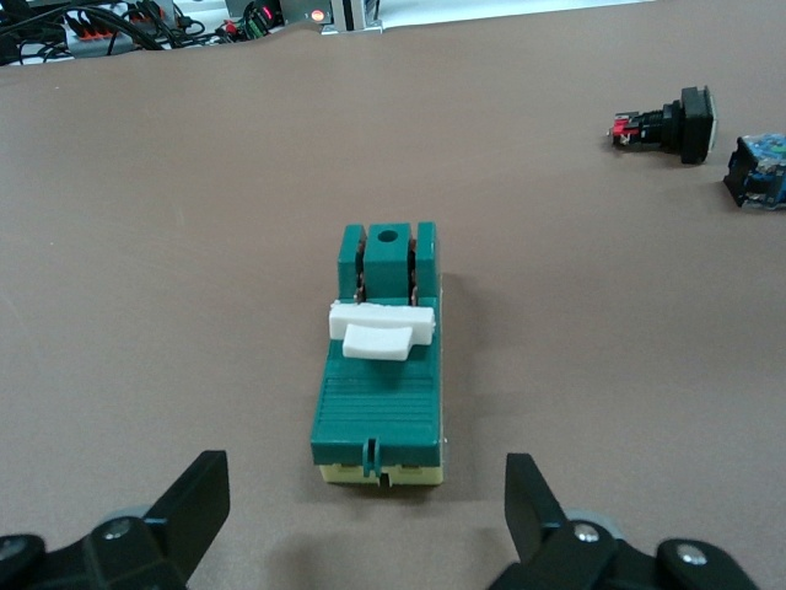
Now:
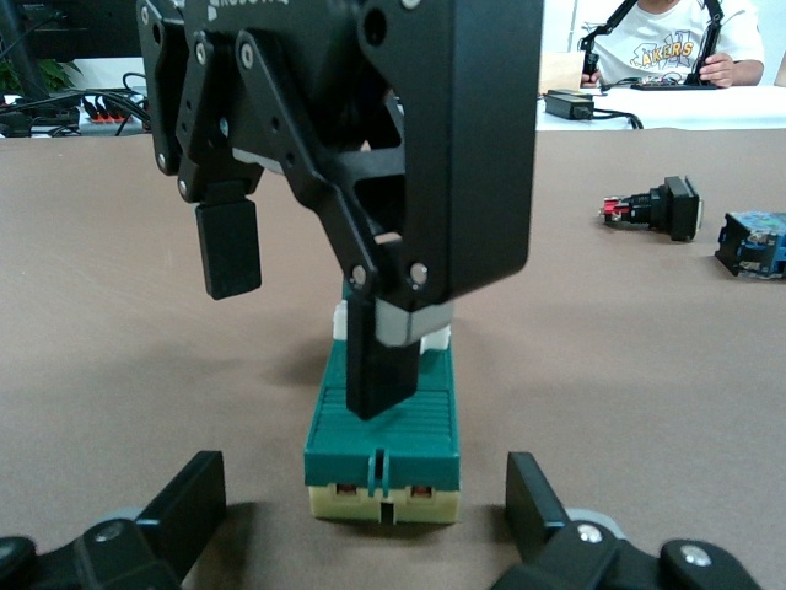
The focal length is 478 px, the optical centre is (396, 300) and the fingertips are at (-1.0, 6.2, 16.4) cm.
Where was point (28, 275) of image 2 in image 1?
[56, 246]
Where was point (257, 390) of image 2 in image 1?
[272, 363]
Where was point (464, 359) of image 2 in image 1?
[455, 321]
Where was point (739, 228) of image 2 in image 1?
[748, 157]
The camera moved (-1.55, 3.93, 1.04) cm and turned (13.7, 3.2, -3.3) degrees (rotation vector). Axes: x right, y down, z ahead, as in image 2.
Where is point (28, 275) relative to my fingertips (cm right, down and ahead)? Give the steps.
Match in image 1: (56, 246)
Lens distortion: small
Corrected for the turn = (56, 246) rotated by (-13.7, -3.2, 3.3) degrees = (16, 340)
Disparity in y = 340 - 275 = 65 px
Pixels from centre = 340 - 300 = 40 px
Depth = (focal length × move down - pixels from centre × move ahead) / disparity = (478 × 3.93 - 40 × 1.04) / 65 = (1878.54 - 41.6) / 65 = 1836.94 / 65 = 28.3 cm
Right of the camera ≈ -22.1 cm
Down from the camera ≈ -1.5 cm
From the fingertips = (right, down, depth) - fingertips = (-22.1, -1.5, 28.3) - (-1.0, 6.2, 16.4) = (-21.1, -7.7, 11.9) cm
Between the fingers? no
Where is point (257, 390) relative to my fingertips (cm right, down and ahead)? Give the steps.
Match in image 1: (272, 363)
Lens distortion: small
Corrected for the turn = (272, 363) rotated by (-13.7, -3.2, 3.3) degrees = (227, 479)
Disparity in y = 479 - 390 = 89 px
Pixels from centre = 479 - 300 = 179 px
Depth = (focal length × move down - pixels from centre × move ahead) / disparity = (478 × 3.93 - 179 × 1.04) / 89 = (1878.54 - 186.16) / 89 = 1692.38 / 89 = 19.0 cm
Right of the camera = (x - centre x) × depth / focal length = (257 - 396) × 19.0 / 478 = -5.5 cm
Down from the camera = (y - centre y) × depth / focal length = (390 - 300) × 19.0 / 478 = 3.6 cm
From the fingertips = (right, down, depth) - fingertips = (-5.5, 3.6, 19.0) - (-1.0, 6.2, 16.4) = (-4.5, -2.6, 2.6) cm
Between the fingers? no
